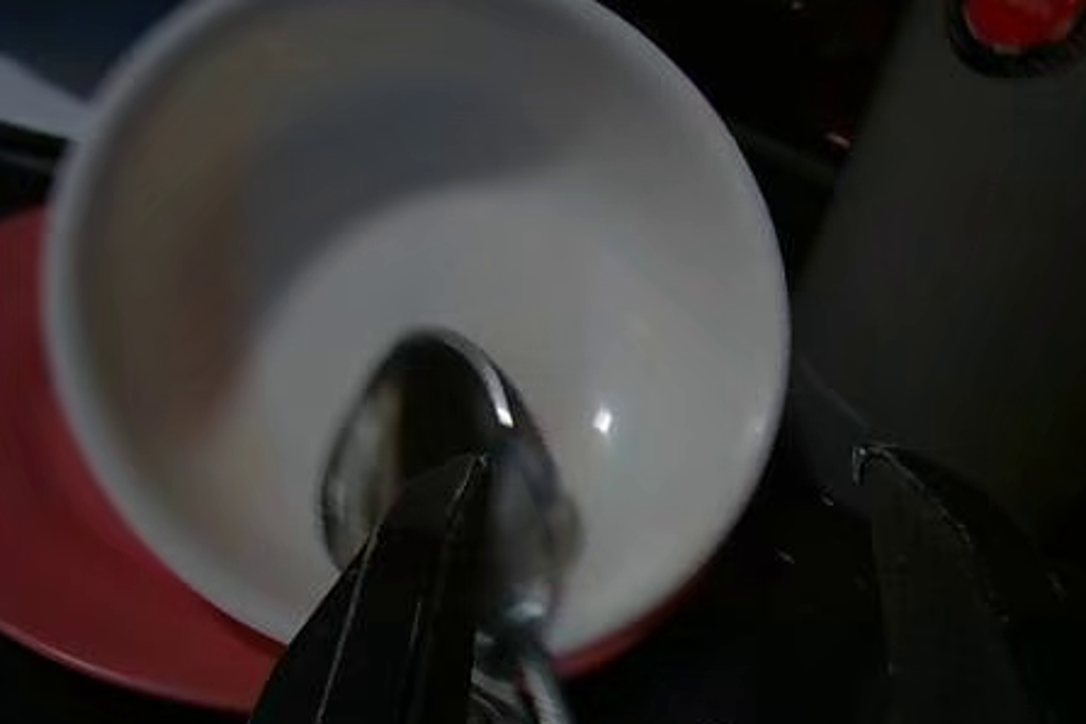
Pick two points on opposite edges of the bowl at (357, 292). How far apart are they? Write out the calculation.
Real size ≈ 14.7 cm
Opposite edges: (46, 274), (785, 319)
Apparent size = √((785 − 46)² + (319 − 274)²) = 740 px
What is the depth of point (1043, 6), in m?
0.229
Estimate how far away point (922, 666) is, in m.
0.092
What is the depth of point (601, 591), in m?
0.207
